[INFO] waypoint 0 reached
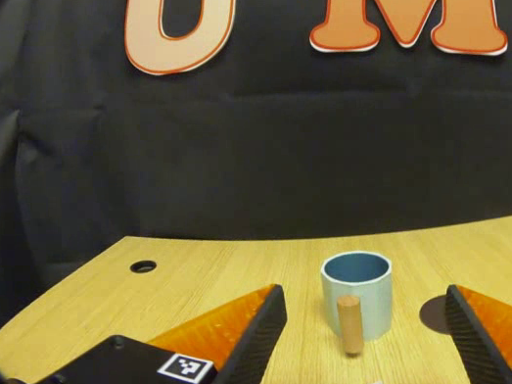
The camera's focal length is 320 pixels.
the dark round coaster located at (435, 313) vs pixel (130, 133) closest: the dark round coaster located at (435, 313)
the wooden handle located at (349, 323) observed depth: 27.1cm
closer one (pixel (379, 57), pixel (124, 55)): pixel (379, 57)
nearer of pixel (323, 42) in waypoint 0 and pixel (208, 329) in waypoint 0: pixel (208, 329) in waypoint 0
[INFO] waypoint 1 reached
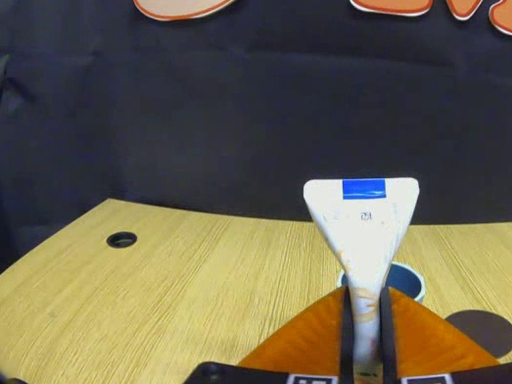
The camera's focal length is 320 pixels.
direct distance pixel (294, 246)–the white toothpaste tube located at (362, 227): 40.0cm
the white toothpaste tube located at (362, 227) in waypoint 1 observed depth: 13.3cm
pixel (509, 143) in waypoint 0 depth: 45.2cm
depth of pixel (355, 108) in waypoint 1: 44.8cm
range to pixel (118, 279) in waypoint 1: 45.4cm
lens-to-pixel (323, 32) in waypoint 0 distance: 48.1cm
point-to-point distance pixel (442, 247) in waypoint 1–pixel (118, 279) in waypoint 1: 53.9cm
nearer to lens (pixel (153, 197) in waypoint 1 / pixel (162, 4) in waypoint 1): pixel (162, 4) in waypoint 1
